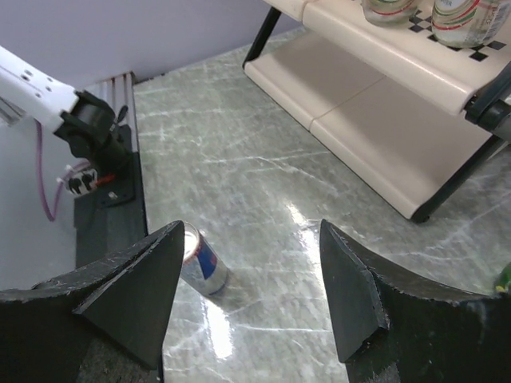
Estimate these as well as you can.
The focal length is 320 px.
Question: Find the left/right offset of the blue-silver can relative to the tips of the gripper.
[a] left by 6 cm
[b] right by 6 cm
Answer: [a]

Question: Find the left/right offset of the top tier at (444,75) relative to the tips of the gripper.
[a] right by 17 cm
[b] left by 17 cm
Answer: [a]

Question: Find the left/right offset of the bottle at (380,16) relative to the tips of the gripper.
[a] left by 13 cm
[b] right by 13 cm
Answer: [b]

Question: How far forward must the end effector still travel before its fingertips come level with the blue-silver can?
[a] 4 cm
[b] 8 cm
[c] 17 cm
Answer: [b]

Question: What is the distance between the camera and the bottle at (380,16)?
[a] 33 cm
[b] 71 cm
[c] 16 cm
[d] 152 cm
Answer: [a]

Question: For this image, determine the depth of the top tier at (444,75).
[a] 14 cm
[b] 29 cm
Answer: [b]

